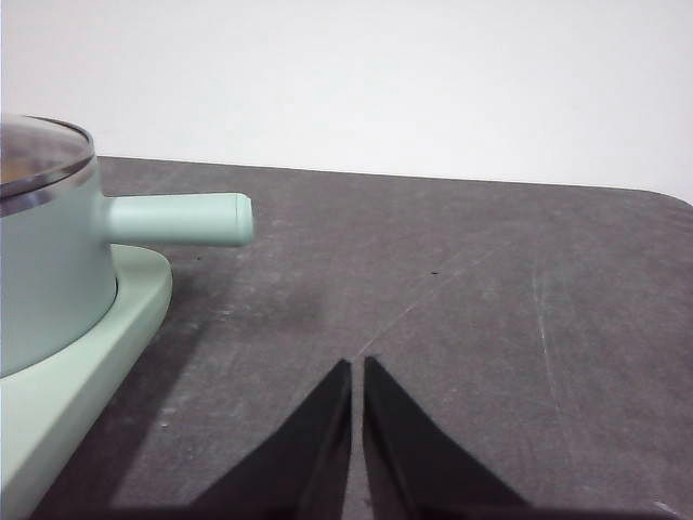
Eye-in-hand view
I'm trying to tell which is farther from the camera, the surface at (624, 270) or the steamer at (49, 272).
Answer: I'd go with the surface at (624, 270).
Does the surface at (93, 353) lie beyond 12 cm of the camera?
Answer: yes
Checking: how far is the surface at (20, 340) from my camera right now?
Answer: Looks like 23.8 cm.
